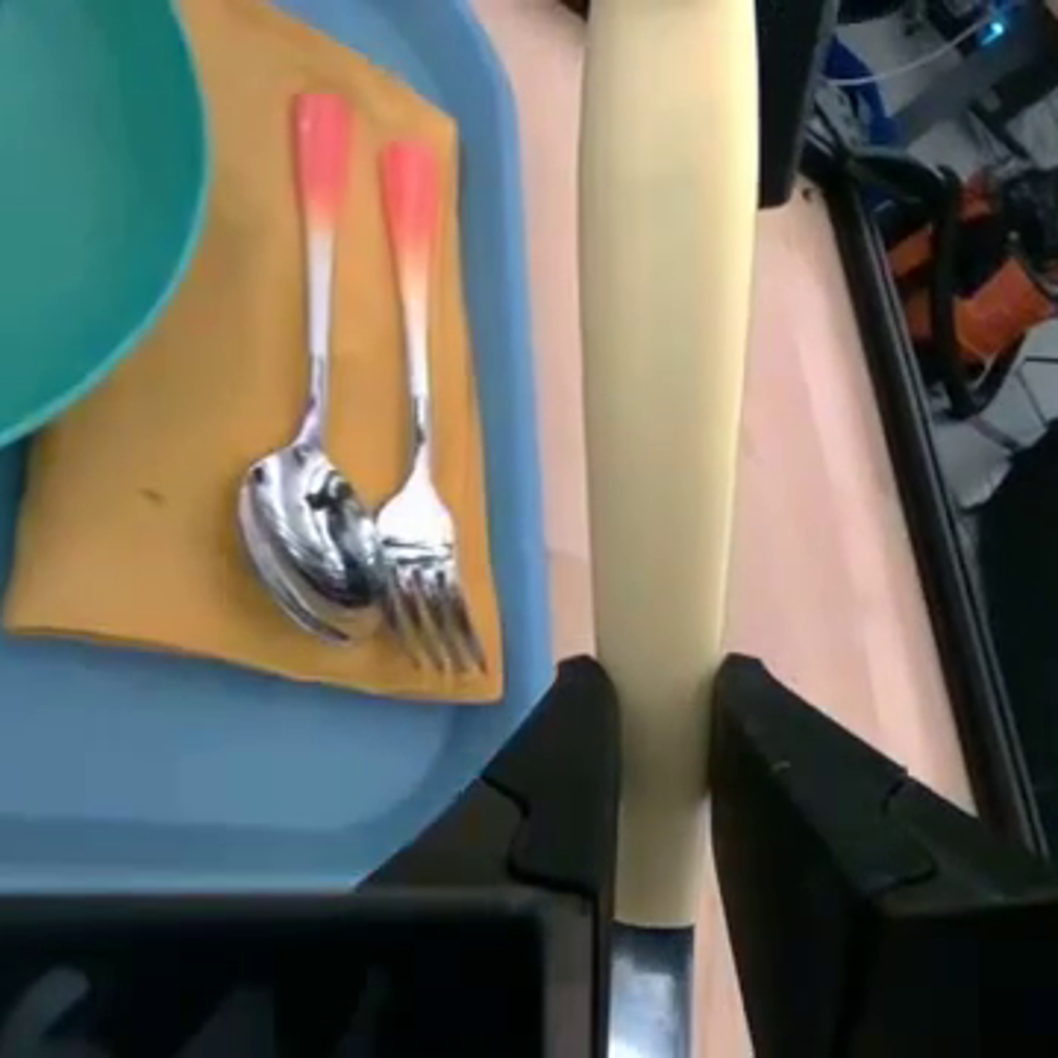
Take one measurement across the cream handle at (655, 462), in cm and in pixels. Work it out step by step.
Physical size ≈ 1.6 cm
Edges: (589, 462), (733, 462)
Size in pixels = 733 - 589 = 144 px
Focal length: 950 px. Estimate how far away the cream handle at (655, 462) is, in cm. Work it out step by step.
Distance from the camera = focal length × physical size / size in pixels = 950 × 1.6 / 144 = 10.6 cm
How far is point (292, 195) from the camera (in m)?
0.292
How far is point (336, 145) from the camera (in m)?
0.312
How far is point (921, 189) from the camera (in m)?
0.609
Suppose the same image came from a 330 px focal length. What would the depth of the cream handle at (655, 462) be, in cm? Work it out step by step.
Distance from the camera = focal length × physical size / size in pixels = 330 × 1.6 / 144 = 3.7 cm
